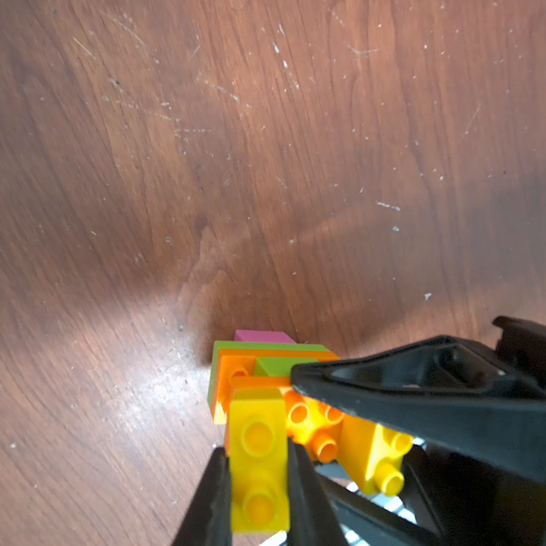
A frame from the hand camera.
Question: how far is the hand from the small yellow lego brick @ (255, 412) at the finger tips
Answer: I estimate 0.024m.

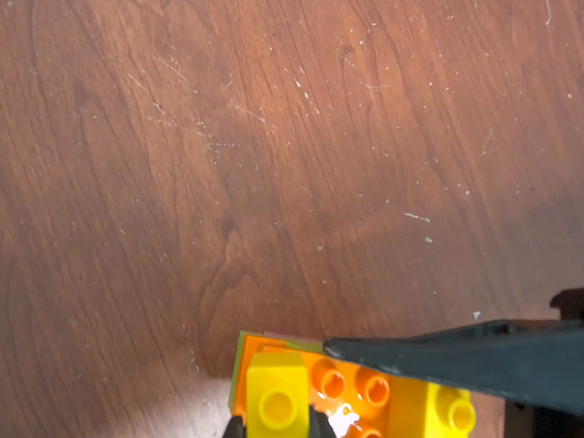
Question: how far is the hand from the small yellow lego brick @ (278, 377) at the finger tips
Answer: I estimate 0.027m.

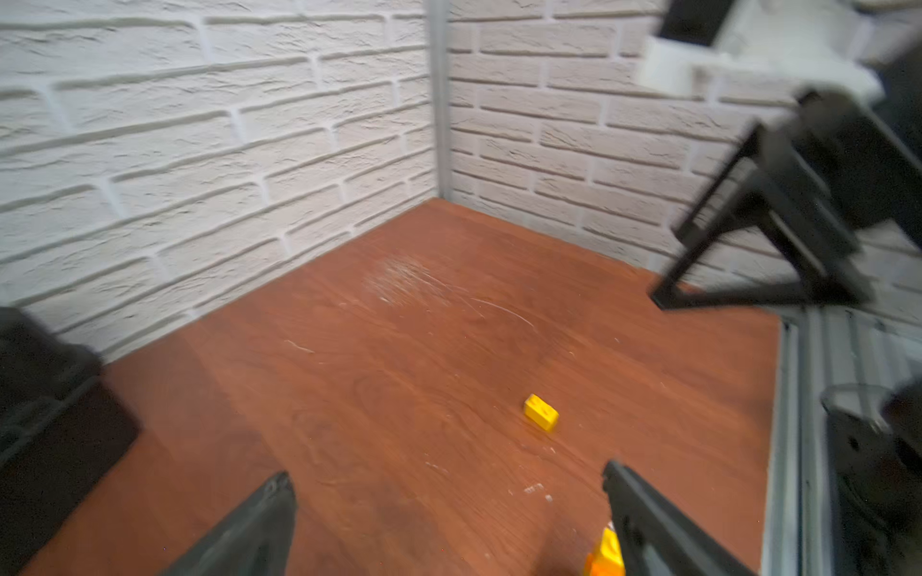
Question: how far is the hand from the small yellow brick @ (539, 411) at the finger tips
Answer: I estimate 0.272m.

